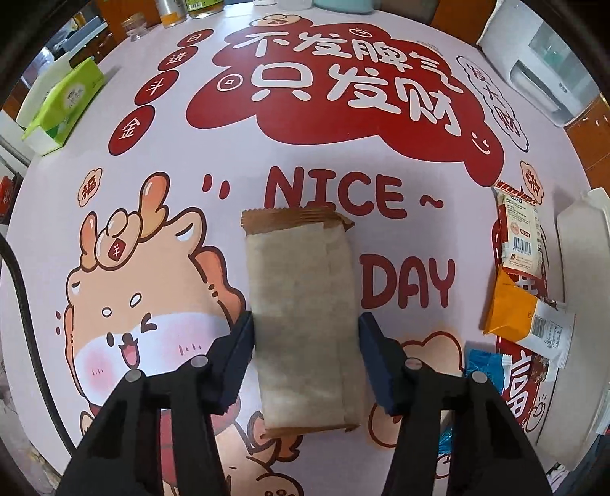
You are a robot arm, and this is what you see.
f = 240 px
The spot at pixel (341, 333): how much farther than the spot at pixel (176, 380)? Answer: 0.049 meters
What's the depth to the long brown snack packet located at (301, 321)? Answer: 0.113 meters
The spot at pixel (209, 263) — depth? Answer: 0.126 meters
